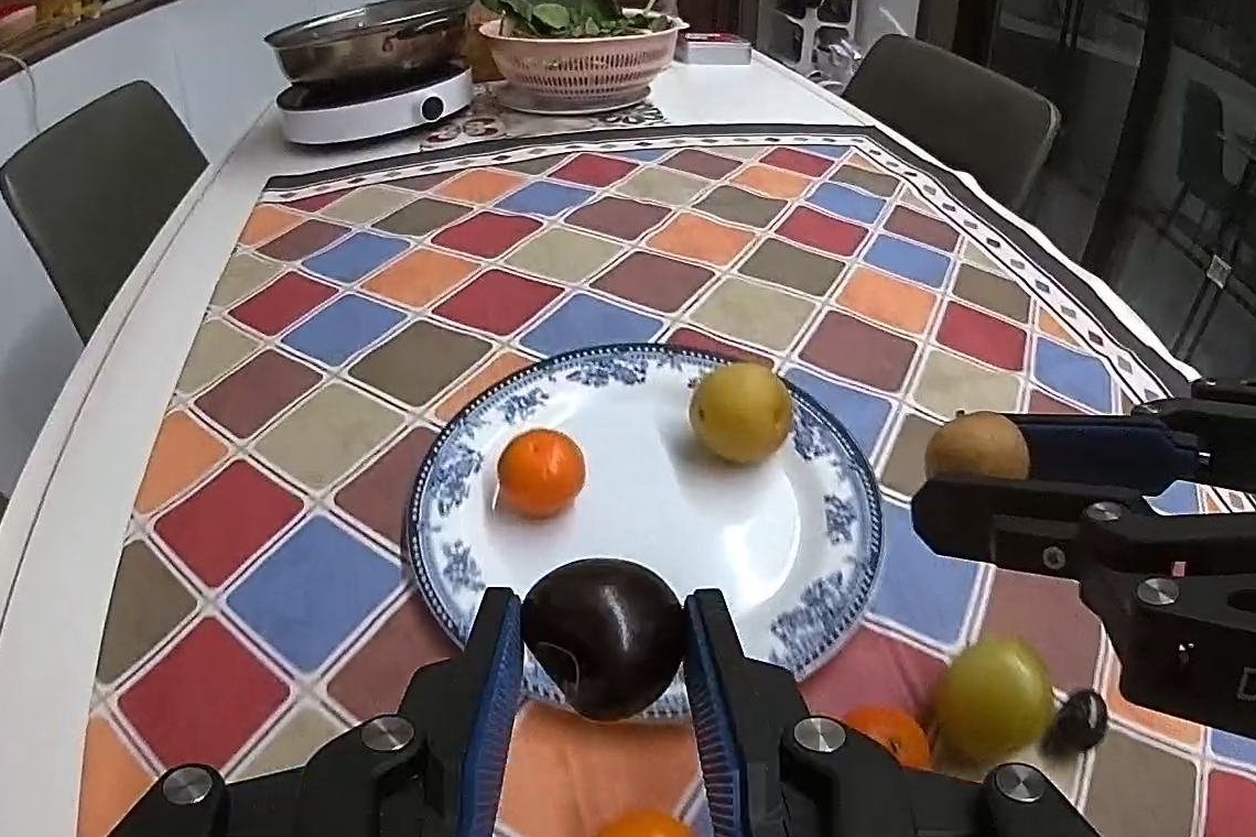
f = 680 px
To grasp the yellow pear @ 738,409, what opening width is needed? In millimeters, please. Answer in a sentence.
The span of the yellow pear @ 738,409 from edge to edge is 52 millimeters.
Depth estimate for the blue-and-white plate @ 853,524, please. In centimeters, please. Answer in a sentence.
From the lens, the blue-and-white plate @ 853,524 is about 29.4 centimeters away.
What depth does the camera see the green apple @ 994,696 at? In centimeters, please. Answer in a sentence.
In camera coordinates, the green apple @ 994,696 has a depth of 20.0 centimeters.
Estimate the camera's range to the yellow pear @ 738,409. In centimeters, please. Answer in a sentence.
Along the camera's viewing axis, the yellow pear @ 738,409 is 31.1 centimeters out.
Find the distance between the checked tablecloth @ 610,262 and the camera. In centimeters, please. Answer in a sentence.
The z-distance from the camera to the checked tablecloth @ 610,262 is 48.3 centimeters.
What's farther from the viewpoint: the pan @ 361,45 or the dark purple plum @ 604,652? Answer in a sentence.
Ranking the pan @ 361,45 and the dark purple plum @ 604,652 by depth, the farther comes out as the pan.
